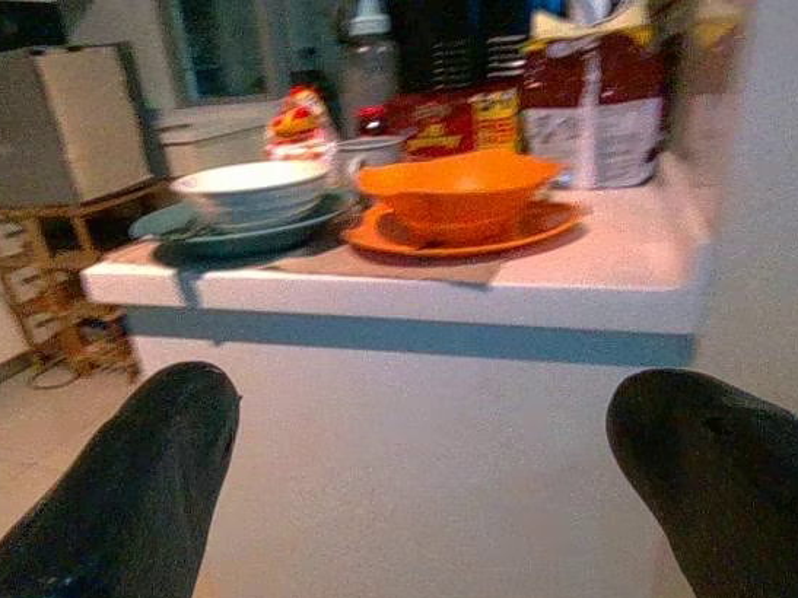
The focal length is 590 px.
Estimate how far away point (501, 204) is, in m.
0.491
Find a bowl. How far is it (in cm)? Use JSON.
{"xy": [248, 196], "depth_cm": 52.7}
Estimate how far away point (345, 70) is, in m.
0.882
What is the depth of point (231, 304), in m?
0.528
